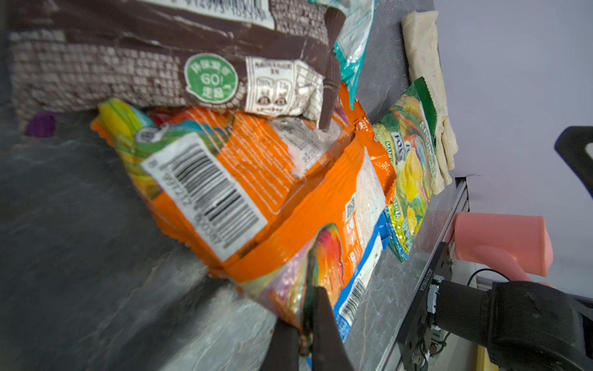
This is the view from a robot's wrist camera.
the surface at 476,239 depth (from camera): 15.4 in
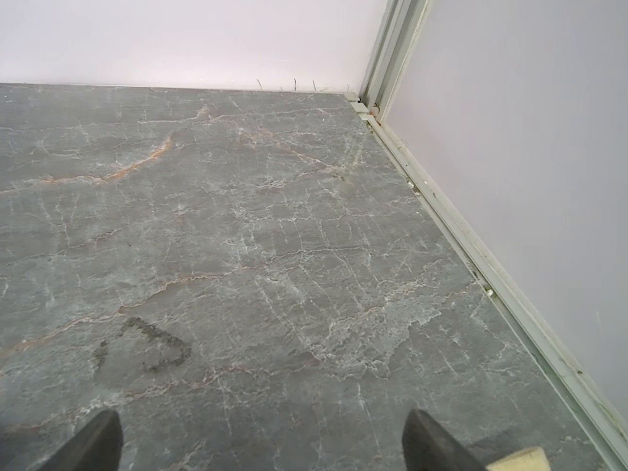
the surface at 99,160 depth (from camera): 10.0 in
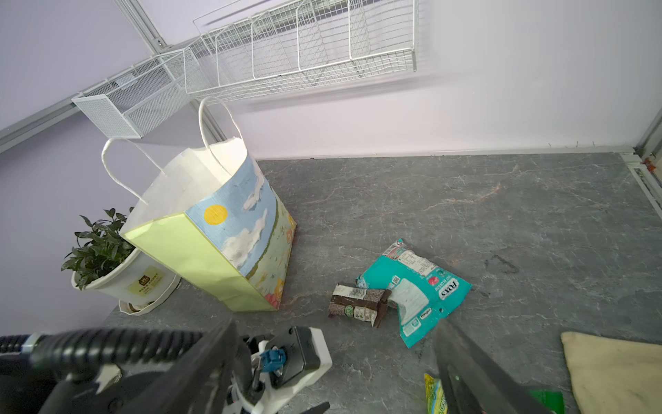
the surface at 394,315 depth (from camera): 15.8 in
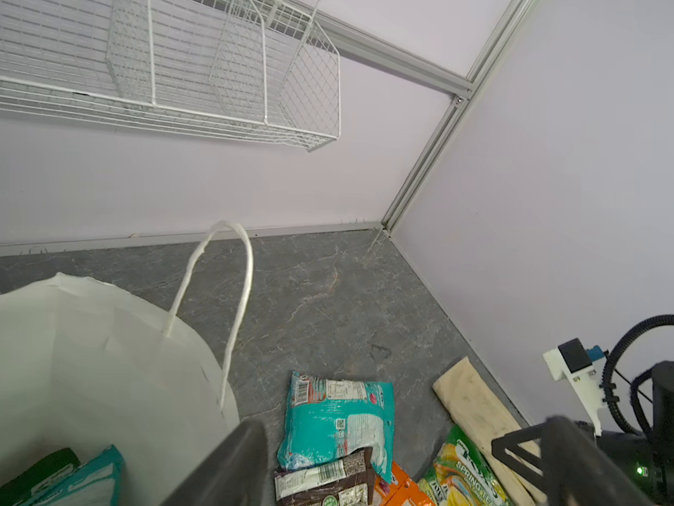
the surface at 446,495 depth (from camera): 19.8 in
